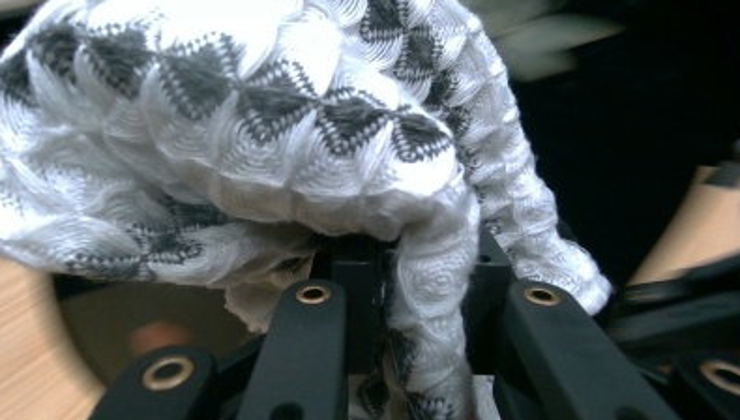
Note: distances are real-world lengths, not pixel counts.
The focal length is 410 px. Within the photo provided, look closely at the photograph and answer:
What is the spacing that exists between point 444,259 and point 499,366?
2.5 cm

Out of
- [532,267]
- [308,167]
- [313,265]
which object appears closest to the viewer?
[308,167]

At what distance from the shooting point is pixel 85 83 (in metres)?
0.063

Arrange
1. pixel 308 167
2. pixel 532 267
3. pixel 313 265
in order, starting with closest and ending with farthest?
pixel 308 167, pixel 313 265, pixel 532 267

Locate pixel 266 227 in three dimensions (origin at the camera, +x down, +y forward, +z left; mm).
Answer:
(4, 84, 21)

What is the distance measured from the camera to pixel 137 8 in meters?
0.063

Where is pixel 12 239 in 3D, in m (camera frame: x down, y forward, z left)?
(0.005, 0.066, 0.060)

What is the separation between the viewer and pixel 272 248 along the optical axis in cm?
8.5

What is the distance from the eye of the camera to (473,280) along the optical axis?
7.7 centimetres

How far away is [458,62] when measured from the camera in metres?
0.087

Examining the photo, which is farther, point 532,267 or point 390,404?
point 532,267

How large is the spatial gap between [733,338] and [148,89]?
7.55 inches

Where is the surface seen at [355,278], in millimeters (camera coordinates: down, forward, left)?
(13, 76, 3)

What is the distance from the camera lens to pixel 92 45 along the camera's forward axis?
0.200 feet

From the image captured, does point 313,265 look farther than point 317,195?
Yes

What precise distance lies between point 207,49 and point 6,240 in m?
0.047

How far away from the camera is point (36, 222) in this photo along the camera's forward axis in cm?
6.7

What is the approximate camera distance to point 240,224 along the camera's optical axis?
0.265 ft

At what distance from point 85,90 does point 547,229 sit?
10.7 cm

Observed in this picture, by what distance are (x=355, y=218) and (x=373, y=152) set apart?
1.2 cm

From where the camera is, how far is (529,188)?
0.337 ft

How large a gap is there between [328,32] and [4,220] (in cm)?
6.3
